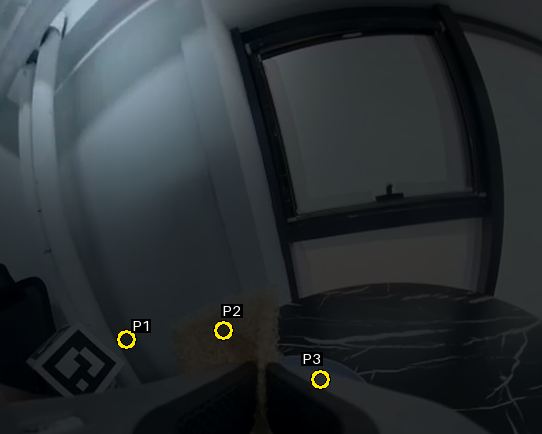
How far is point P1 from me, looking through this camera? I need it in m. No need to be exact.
0.75

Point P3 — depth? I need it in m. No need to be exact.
0.07

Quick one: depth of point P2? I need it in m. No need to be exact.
0.10

